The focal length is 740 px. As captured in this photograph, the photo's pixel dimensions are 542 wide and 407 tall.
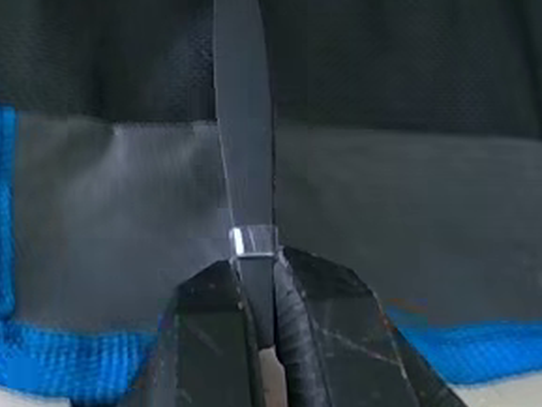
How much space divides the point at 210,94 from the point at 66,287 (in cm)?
4.3

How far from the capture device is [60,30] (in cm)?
12.5

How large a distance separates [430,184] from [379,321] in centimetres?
7.8

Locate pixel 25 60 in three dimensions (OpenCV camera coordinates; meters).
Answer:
(-0.042, -0.024, 0.121)

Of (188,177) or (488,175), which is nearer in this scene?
(188,177)

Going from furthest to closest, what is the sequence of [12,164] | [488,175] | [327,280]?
[488,175] → [12,164] → [327,280]

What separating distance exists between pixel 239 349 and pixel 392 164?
84 mm

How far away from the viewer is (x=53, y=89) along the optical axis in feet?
0.400

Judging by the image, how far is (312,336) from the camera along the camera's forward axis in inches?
2.87

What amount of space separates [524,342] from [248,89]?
70 millimetres

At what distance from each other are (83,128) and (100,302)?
3.0 cm

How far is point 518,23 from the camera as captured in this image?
0.575 ft

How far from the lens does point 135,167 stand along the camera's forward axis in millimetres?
122

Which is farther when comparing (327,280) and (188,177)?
(188,177)

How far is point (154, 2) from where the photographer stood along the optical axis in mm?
136

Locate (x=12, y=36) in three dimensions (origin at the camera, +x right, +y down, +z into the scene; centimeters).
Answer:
(-4.4, -2.8, 12.1)

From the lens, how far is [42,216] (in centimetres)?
11.6

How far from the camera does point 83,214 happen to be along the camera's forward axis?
11.7 cm

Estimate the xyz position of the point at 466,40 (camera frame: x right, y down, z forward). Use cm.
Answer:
(4.2, -3.6, 16.6)

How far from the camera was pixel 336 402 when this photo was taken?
0.066m

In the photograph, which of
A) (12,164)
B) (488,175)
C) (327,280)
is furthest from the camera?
(488,175)
